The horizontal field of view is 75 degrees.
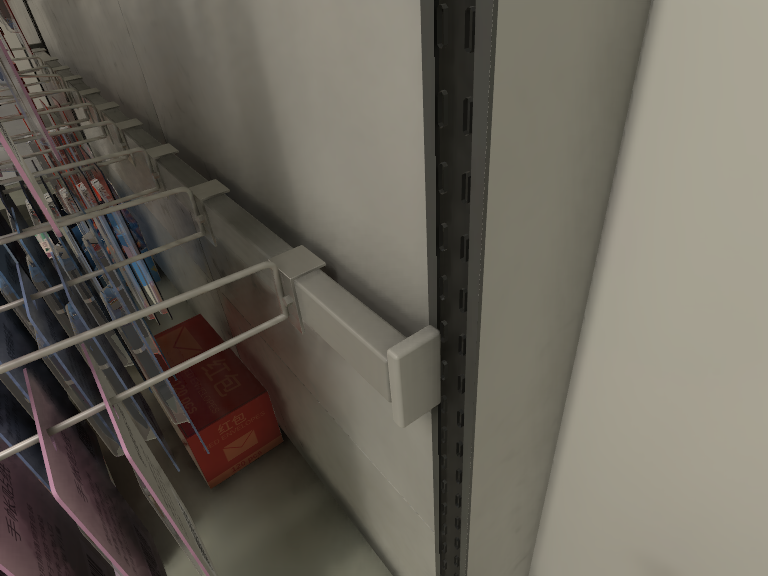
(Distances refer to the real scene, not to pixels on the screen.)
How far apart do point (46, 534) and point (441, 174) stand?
28.8cm

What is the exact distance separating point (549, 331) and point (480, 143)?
0.399ft

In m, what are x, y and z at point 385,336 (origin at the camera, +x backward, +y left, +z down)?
(-0.240, -0.001, 0.023)

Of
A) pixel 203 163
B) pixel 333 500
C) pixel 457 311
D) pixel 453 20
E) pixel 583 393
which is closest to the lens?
pixel 453 20

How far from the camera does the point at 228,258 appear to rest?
51.7 centimetres

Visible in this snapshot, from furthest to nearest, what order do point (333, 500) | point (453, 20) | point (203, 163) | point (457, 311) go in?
point (333, 500), point (203, 163), point (457, 311), point (453, 20)

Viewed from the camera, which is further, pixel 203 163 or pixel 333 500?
pixel 333 500

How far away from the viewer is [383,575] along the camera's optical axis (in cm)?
50.1

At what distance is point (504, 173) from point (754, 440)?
16.7 cm

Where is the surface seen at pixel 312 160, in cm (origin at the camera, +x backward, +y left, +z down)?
(-26.9, 3.8, -6.9)

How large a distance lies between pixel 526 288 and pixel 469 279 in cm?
3.4

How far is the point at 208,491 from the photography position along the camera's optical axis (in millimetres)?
590

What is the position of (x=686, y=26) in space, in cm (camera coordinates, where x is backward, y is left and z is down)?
(-17.4, -10.5, -9.1)

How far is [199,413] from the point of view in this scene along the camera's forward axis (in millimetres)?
564

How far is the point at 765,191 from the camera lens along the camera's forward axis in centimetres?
17.6

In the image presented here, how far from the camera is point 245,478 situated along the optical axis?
60.1cm

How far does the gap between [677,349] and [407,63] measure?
0.175 m

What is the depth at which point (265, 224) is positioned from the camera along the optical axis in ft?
1.235

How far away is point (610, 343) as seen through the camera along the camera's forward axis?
0.260 meters

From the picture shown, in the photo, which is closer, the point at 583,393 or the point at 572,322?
the point at 572,322

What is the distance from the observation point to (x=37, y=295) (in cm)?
34.6

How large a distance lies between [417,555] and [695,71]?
39.2 centimetres
